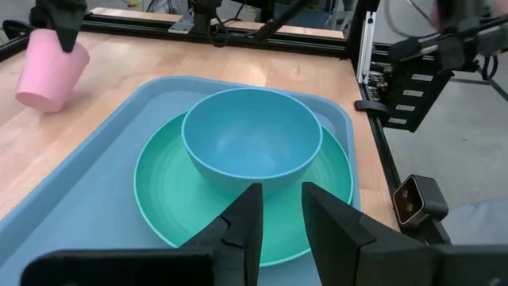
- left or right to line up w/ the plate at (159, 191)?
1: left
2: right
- 1
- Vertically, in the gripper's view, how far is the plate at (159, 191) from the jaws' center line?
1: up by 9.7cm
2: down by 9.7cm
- 2
